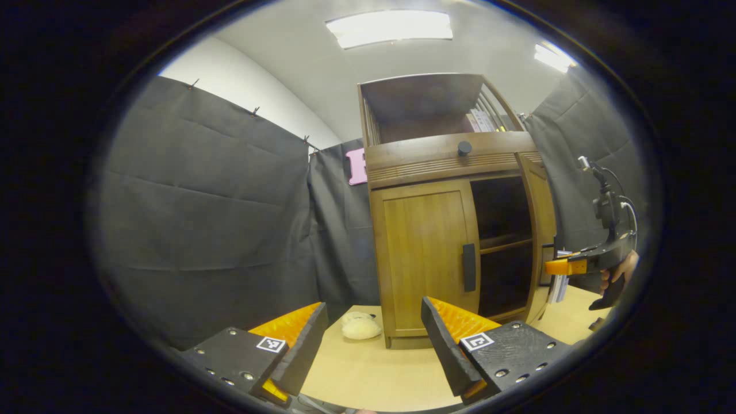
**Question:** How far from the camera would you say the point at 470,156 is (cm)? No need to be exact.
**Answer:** Measured from the camera, the point at 470,156 is 43 centimetres away.

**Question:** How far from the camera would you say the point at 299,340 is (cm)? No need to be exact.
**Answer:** Measured from the camera, the point at 299,340 is 8 centimetres away.

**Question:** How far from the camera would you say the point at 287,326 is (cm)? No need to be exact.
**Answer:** Measured from the camera, the point at 287,326 is 9 centimetres away.

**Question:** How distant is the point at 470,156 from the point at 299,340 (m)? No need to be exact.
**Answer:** The straight-line distance between the point at 299,340 and the point at 470,156 is 0.54 metres.

